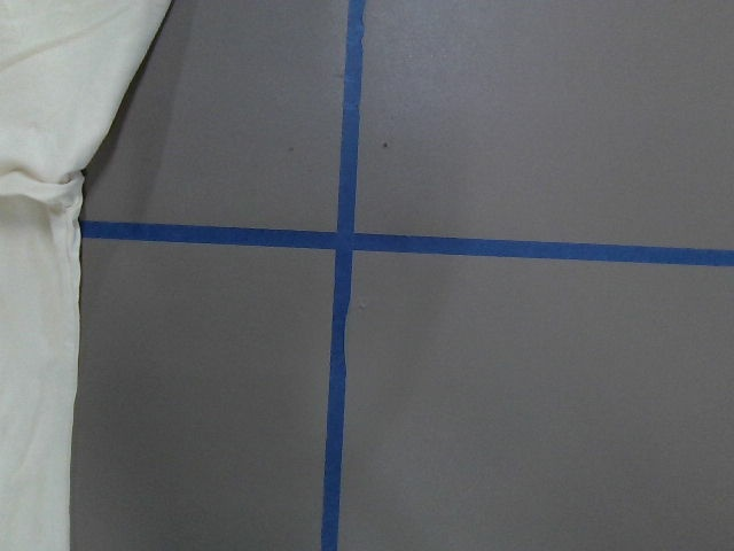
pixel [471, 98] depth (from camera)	0.313 meters
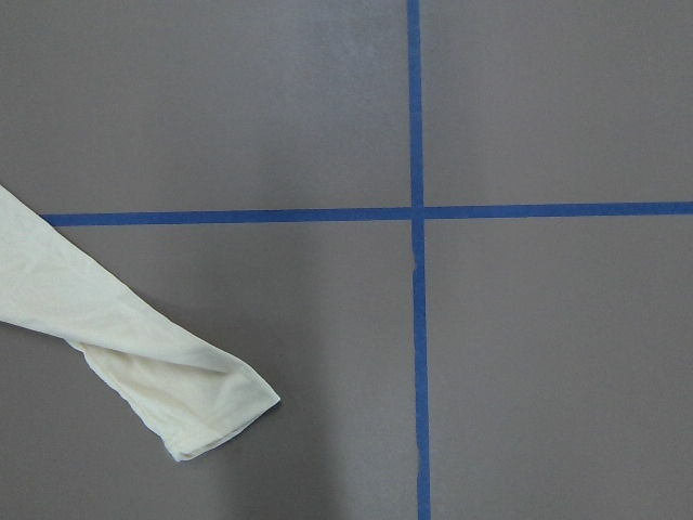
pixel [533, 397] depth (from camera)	0.386 meters
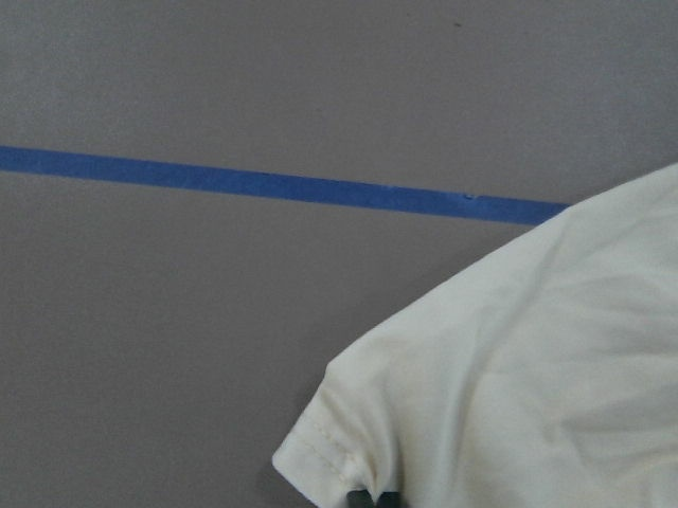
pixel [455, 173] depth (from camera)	0.200 meters
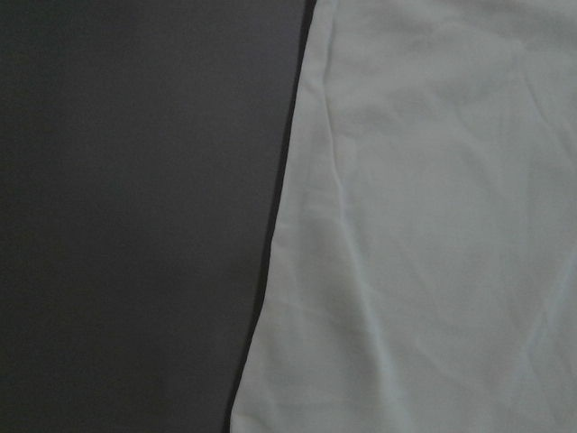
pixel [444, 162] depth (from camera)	0.187 meters
